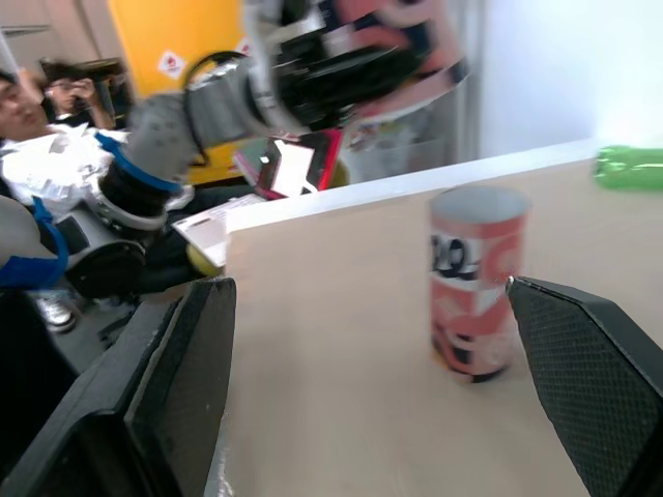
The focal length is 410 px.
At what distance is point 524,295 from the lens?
9.6 centimetres

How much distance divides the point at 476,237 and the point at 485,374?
0.122 meters

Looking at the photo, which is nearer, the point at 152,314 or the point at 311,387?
the point at 152,314

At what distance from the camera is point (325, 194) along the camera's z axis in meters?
0.828

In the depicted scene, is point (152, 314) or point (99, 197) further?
point (99, 197)

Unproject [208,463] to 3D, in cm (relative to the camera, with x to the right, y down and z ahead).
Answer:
(-2.3, 3.9, 7.4)

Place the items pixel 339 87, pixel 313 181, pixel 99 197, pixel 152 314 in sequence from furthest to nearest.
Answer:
pixel 313 181
pixel 99 197
pixel 339 87
pixel 152 314

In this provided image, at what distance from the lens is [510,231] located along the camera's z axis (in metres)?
0.266

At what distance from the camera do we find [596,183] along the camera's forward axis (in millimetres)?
661

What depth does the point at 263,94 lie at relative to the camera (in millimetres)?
293

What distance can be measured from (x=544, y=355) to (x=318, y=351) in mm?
318

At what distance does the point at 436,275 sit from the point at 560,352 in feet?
0.752

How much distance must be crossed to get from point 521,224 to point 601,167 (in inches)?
19.44

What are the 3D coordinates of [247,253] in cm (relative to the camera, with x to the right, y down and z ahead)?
(-13.0, 0.2, 60.8)

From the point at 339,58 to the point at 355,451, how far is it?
0.901 feet

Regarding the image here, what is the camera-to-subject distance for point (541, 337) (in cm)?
8.9

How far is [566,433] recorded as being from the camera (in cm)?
7.9

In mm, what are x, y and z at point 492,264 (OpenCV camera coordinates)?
(109, 9, 275)

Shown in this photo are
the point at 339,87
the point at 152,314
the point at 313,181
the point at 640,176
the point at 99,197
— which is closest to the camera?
the point at 152,314

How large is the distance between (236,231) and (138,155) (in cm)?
36.0

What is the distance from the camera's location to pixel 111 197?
35.2 centimetres

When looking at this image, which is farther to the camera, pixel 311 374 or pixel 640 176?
pixel 640 176

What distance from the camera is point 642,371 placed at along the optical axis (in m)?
0.060
